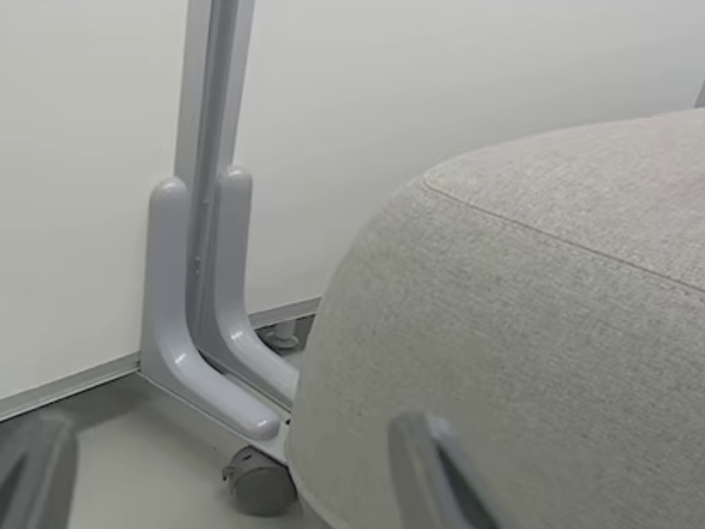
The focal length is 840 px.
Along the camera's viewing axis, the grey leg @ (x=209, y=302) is 792 mm out.
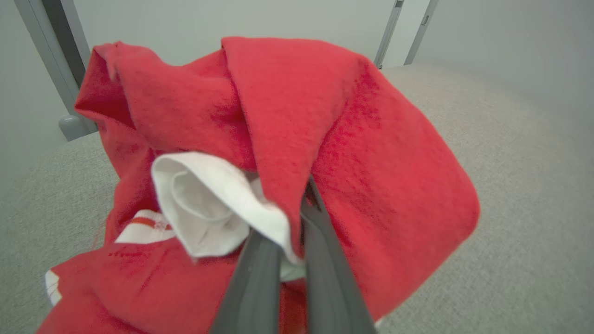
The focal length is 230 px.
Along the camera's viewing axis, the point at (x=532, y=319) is 146 mm out.
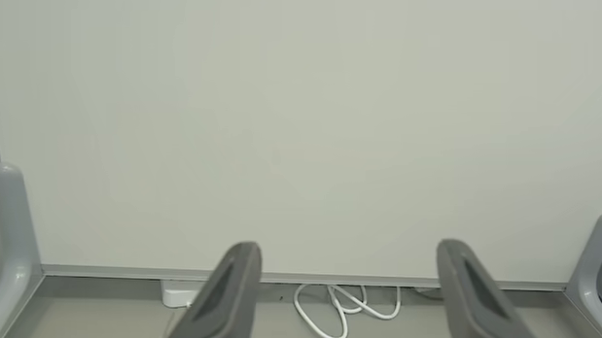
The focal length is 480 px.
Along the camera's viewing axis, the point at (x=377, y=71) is 653 mm out.
